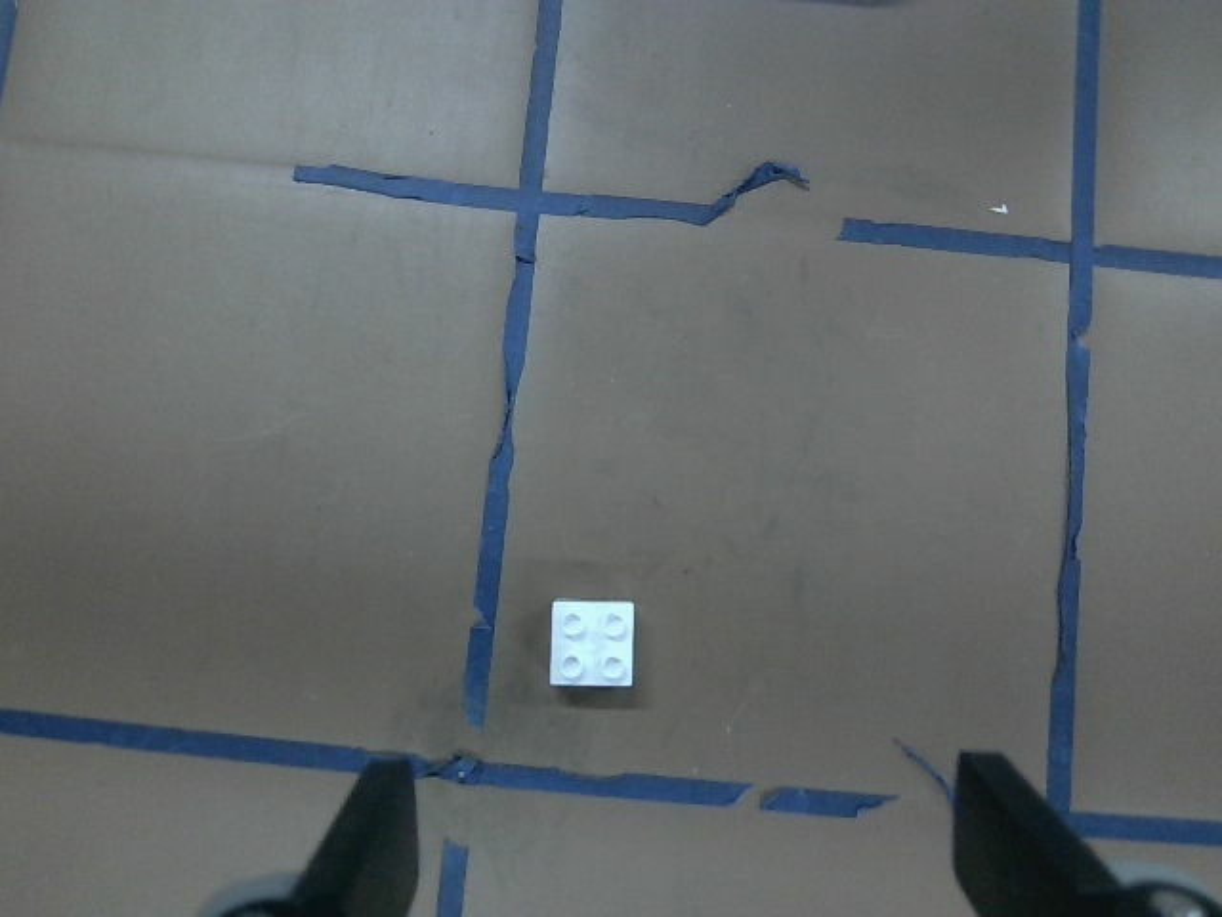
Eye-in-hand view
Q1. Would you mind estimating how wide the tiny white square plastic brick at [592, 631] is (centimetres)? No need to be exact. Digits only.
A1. 3

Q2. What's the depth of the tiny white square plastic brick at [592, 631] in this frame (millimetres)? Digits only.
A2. 342

